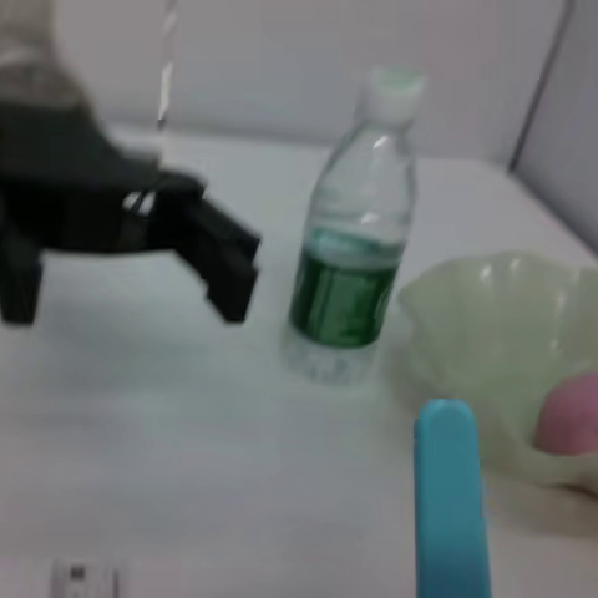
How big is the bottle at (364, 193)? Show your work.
True size: about 18.4 cm
Edge pixels: (323, 382), (392, 70)
Size in the image = sqrt((392 - 323)^2 + (382 - 70)^2) = 320 px
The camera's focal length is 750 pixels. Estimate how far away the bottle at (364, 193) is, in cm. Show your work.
Depth = focal length * true size / size in the image = 750 * 18.4 / 320 = 43.1 cm
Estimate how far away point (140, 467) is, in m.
0.379
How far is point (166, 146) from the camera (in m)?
0.757
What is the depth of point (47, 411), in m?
0.405
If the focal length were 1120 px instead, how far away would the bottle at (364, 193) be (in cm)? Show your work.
Depth = focal length * true size / size in the image = 1120 * 18.4 / 320 = 64.4 cm
